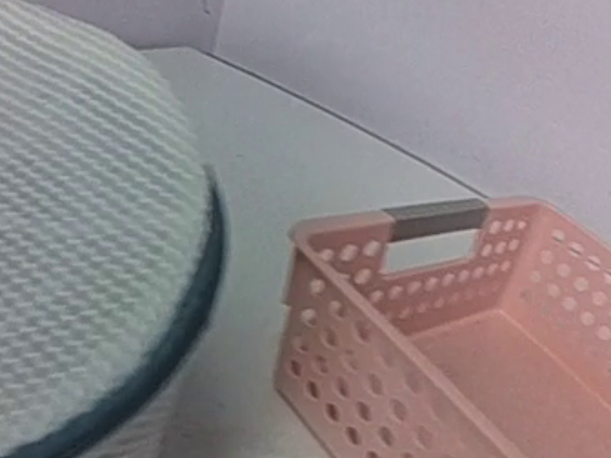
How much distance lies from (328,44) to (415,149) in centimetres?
17.6

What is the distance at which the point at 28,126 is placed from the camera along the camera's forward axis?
15.3 cm

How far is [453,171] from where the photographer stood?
688 millimetres

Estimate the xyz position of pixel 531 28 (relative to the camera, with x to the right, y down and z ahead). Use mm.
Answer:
(231, -208, 592)

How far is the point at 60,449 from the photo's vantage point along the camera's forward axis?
11.7 cm

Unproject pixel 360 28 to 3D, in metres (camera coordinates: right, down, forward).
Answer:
(0.068, -0.241, 0.725)

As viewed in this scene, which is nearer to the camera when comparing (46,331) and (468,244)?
(46,331)

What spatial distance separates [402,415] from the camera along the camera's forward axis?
0.225 meters

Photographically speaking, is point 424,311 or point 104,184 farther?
point 424,311

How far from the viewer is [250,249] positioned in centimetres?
40.4

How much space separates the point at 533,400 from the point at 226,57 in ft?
2.260

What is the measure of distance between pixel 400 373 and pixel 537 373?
182mm

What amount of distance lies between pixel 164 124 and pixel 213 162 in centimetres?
35.4

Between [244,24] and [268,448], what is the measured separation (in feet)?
2.293

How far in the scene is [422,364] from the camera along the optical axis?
8.17 inches

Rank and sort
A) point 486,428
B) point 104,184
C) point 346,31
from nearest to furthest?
1. point 104,184
2. point 486,428
3. point 346,31

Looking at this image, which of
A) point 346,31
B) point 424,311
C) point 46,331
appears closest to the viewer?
point 46,331

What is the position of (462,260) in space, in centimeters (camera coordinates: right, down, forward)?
(9.1, 1.7, 35.5)

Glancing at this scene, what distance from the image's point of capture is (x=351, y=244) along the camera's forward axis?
0.287 metres

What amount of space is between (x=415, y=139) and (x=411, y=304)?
401mm

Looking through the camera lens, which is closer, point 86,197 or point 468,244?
point 86,197

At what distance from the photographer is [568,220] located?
371mm

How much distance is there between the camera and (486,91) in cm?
64.1
